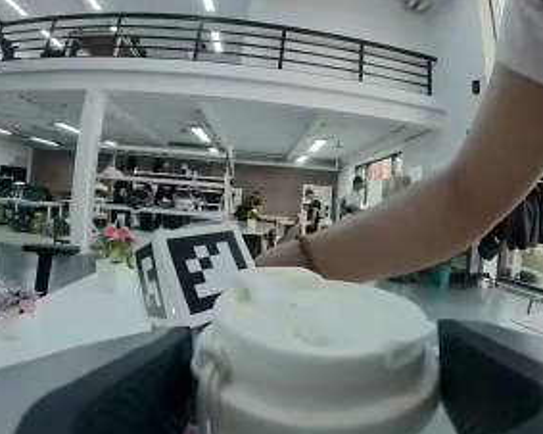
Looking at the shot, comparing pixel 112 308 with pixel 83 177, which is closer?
pixel 112 308

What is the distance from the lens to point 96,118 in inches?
149.28

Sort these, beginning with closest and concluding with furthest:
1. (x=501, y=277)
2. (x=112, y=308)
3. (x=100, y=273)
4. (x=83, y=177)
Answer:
(x=112, y=308)
(x=100, y=273)
(x=501, y=277)
(x=83, y=177)

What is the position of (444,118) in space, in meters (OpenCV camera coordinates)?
(2.809, -1.616, 4.039)

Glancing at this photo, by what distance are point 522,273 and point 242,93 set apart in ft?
14.876

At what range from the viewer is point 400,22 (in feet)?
13.843

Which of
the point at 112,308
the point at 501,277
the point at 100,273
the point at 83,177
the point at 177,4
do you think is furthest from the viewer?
the point at 177,4

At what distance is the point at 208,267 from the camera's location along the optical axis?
0.198m

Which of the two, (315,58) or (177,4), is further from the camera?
(177,4)

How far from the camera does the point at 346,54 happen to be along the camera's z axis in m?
4.199

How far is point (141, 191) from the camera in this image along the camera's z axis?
4184 millimetres

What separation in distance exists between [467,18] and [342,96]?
8.022 feet

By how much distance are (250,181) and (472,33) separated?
6.067 meters

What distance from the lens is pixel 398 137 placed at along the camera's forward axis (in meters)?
5.469

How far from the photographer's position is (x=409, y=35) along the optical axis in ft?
13.923

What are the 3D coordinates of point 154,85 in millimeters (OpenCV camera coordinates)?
(-1692, -1808, 3780)

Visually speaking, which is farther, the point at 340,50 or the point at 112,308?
the point at 340,50

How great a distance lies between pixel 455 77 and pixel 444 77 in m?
0.315

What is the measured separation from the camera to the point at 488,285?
10.971 ft

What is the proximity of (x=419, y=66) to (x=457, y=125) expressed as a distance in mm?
1370

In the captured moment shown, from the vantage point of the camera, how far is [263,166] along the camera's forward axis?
304.09 inches

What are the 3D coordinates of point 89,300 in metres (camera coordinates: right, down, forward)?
(-0.384, 0.178, 0.569)

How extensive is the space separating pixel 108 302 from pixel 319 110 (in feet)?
13.232
